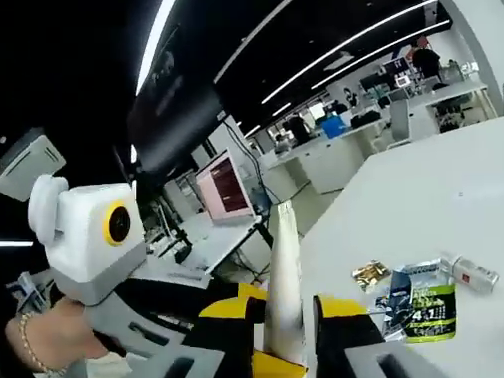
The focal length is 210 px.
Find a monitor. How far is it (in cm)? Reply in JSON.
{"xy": [224, 197], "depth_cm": 74.9}
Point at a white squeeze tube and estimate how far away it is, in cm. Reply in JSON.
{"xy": [284, 338], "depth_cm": 10.2}
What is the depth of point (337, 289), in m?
0.401
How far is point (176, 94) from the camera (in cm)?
50.8
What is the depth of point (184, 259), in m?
0.730
